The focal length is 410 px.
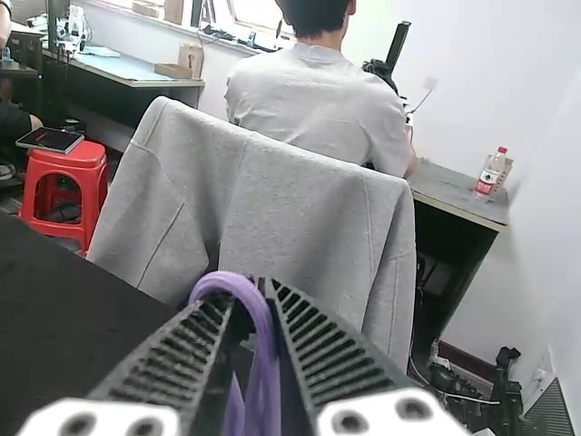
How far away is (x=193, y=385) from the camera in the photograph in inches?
3.43

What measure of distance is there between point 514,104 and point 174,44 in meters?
1.712

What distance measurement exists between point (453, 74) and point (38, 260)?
1665 mm

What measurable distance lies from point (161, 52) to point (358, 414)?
2.517 m

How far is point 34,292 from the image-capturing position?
1.776 ft

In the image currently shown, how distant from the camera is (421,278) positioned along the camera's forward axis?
1728 millimetres

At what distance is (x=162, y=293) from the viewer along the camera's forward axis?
2.424 ft

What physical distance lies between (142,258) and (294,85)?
45.1 cm

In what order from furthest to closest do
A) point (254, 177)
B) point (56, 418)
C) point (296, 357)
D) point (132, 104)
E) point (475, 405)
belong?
point (132, 104) > point (475, 405) > point (254, 177) > point (296, 357) > point (56, 418)

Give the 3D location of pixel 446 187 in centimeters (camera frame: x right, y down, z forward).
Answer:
(61.0, -10.1, 155.7)

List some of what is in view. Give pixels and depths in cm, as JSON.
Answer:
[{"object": "chair", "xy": [245, 218], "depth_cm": 66.5}]

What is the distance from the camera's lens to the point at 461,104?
5.677 ft

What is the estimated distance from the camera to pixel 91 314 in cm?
53.5

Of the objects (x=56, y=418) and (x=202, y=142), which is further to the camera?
(x=202, y=142)

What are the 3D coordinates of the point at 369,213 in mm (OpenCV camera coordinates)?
(125, 0, 611)

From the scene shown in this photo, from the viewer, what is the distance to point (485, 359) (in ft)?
5.637

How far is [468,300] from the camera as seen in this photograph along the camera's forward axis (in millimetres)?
1700

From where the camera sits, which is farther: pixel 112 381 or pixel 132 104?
pixel 132 104
